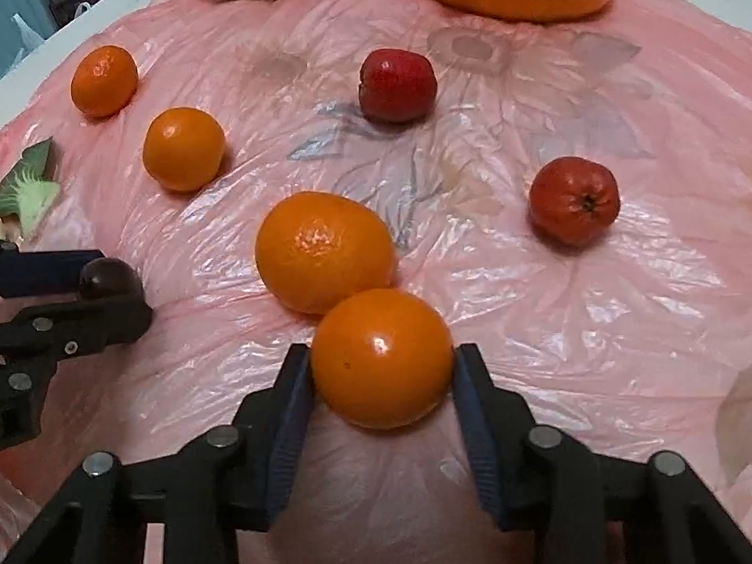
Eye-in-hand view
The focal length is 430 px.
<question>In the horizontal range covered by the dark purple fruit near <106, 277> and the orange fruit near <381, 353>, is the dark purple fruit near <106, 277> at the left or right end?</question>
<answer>left</answer>
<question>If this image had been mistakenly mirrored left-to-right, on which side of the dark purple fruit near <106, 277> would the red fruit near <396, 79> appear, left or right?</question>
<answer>left</answer>
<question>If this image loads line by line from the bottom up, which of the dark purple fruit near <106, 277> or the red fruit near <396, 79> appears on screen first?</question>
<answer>the dark purple fruit</answer>
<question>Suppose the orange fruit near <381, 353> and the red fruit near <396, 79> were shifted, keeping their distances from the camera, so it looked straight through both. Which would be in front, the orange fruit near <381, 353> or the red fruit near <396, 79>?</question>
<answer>the orange fruit</answer>
